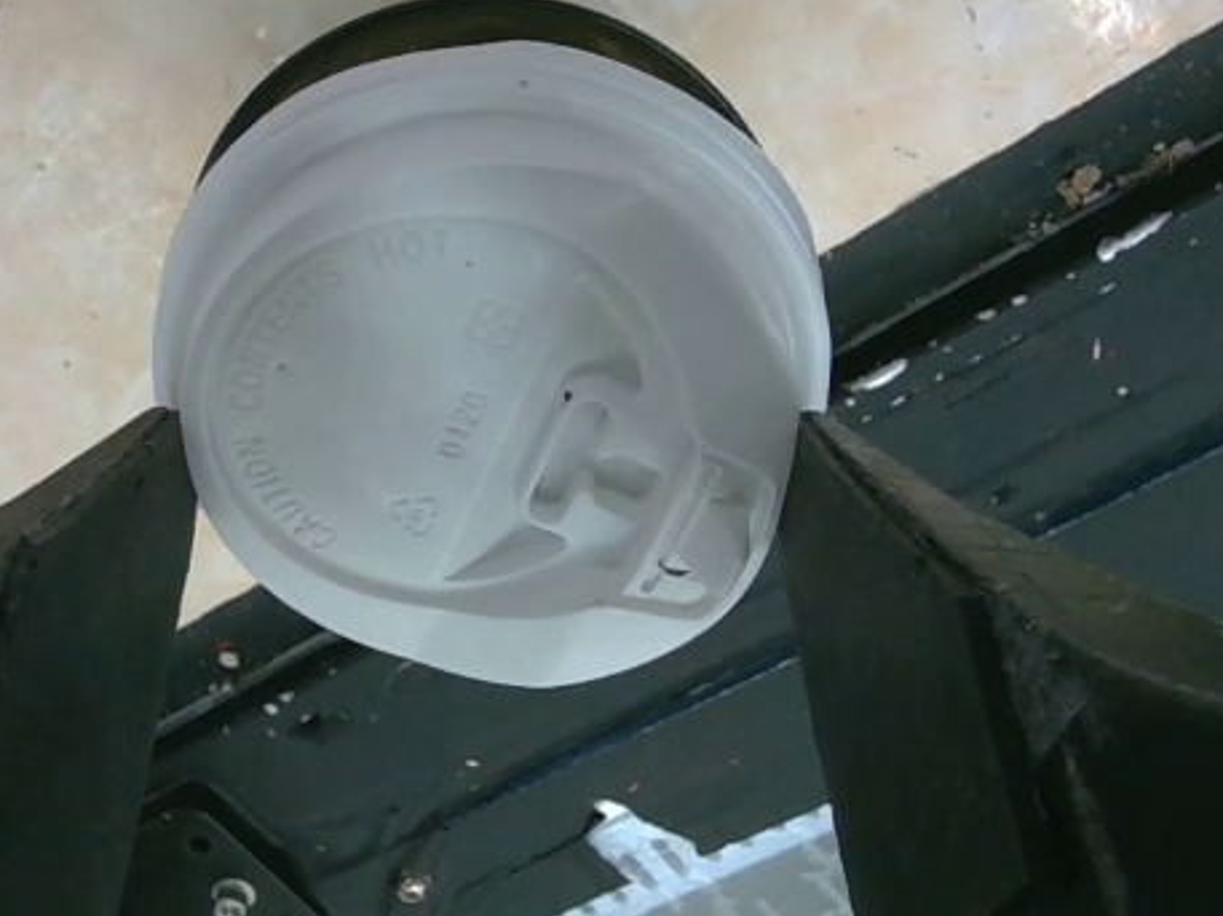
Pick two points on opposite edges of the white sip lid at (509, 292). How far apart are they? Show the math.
Real size ≈ 8.2 cm
Opposite edges: (372, 647), (601, 58)
Apparent size = √((601 − 372)² + (647 − 58)²) = 632 px
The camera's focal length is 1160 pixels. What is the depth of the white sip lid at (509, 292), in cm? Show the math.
Depth = focal length × real size ÷ apparent size = 1160 × 8.2 ÷ 632 = 15.1 cm
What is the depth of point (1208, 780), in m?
0.06
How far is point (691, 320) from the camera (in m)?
0.14
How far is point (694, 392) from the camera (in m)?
0.14
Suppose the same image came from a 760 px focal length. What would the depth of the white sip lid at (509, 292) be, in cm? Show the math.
Depth = focal length × real size ÷ apparent size = 760 × 8.2 ÷ 632 = 9.9 cm
